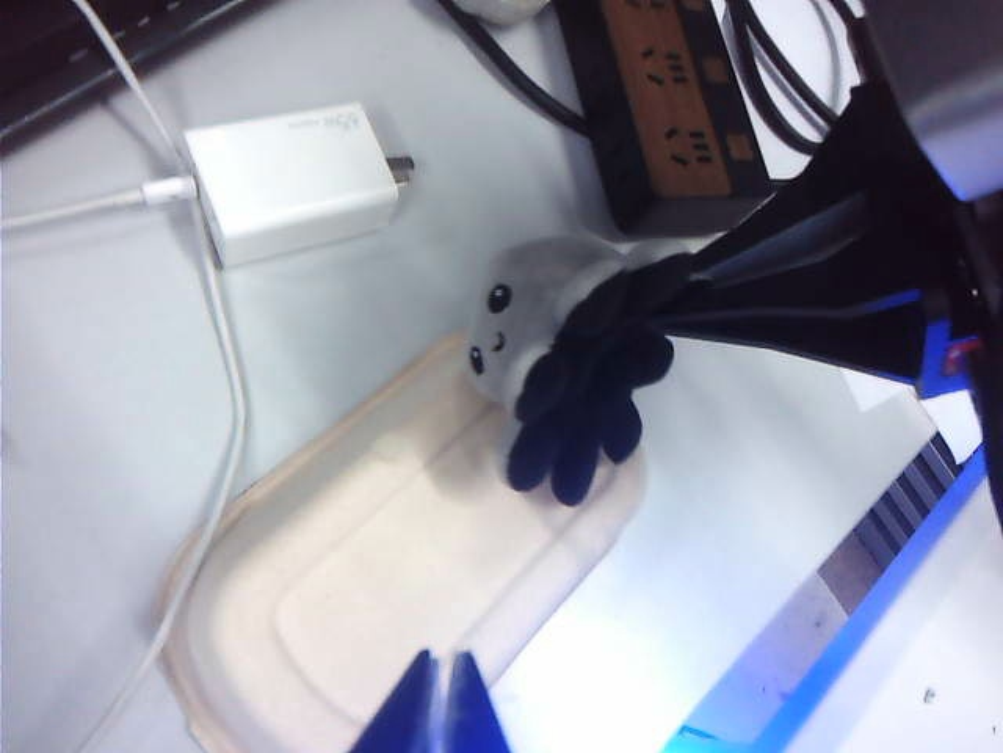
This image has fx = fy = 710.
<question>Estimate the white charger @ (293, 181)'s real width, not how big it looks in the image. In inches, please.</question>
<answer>Looks like 1.9in.</answer>
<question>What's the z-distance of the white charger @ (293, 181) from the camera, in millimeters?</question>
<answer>Close to 260mm.</answer>
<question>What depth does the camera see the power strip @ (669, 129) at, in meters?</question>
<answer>0.324m from the camera.</answer>
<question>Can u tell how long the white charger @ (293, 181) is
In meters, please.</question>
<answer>I'd put the white charger @ (293, 181) at 0.069m.</answer>
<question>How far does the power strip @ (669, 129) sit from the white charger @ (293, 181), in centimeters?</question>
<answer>~16.9cm</answer>
